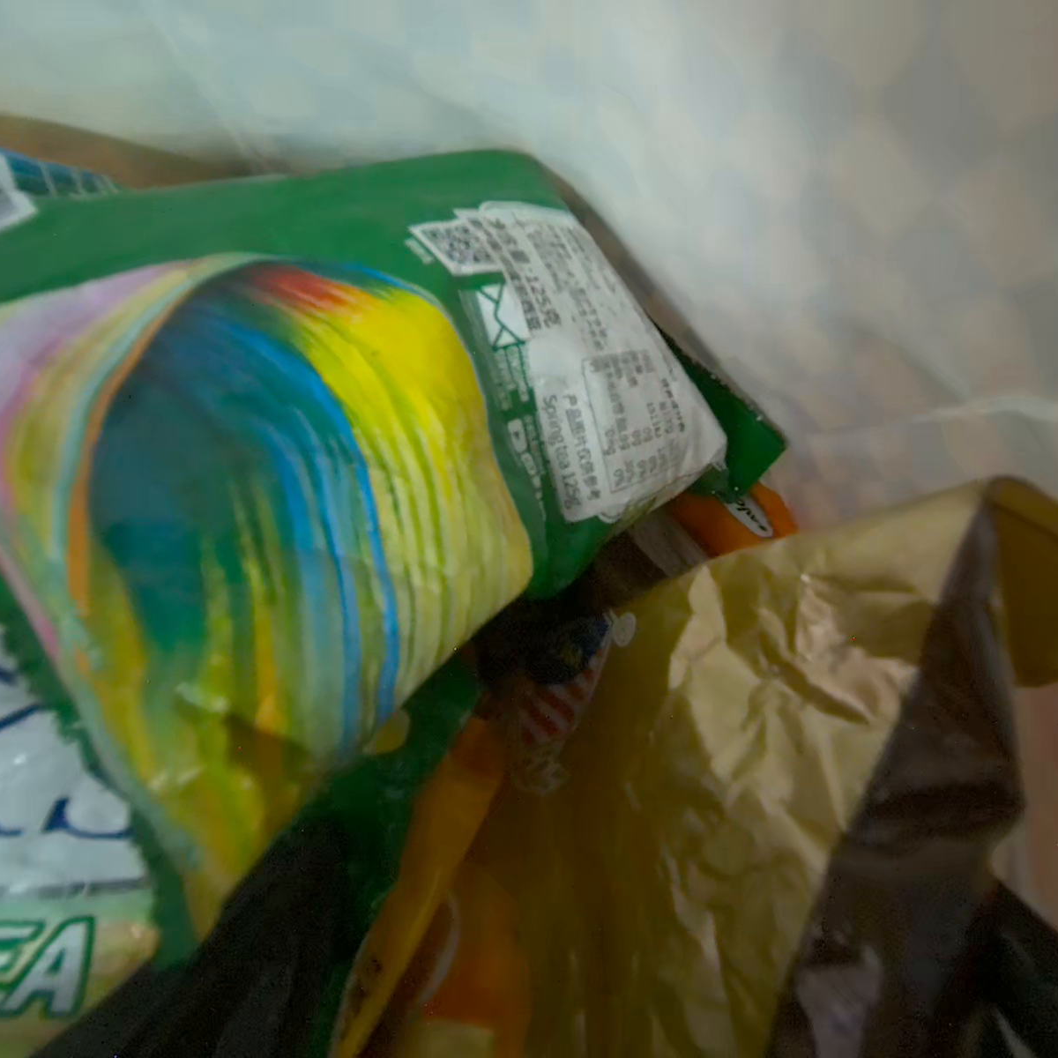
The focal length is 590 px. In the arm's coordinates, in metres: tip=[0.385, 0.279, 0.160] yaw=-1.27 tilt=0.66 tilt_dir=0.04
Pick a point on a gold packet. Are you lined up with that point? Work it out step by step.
Gold packet: at (745, 733)
Where the gripper would land if lowered vertically: (612, 846)
Offset right in the image ≈ 0.011 m
Offset up in the image ≈ 0.021 m
Image right, in the arm's axes = (cos(yaw), sin(yaw)) = (cos(-1.27), sin(-1.27)) = (0.296, -0.955)
Image up, in the arm's axes = (-sin(yaw), cos(yaw)) = (0.955, 0.296)
Move = offset right * image right + offset up * image up = 0.011 * (0.296, -0.955) + 0.021 * (0.955, 0.296) = (0.023, -0.004) m
Goal = tip + move = (0.385, 0.279) + (0.023, -0.004) = (0.408, 0.275) m
Length of the move = sqrt(0.023^2 + (-0.004)^2) = 0.023 m
Lined up (within 0.02 m)? 0.023 >= 0.02, so no
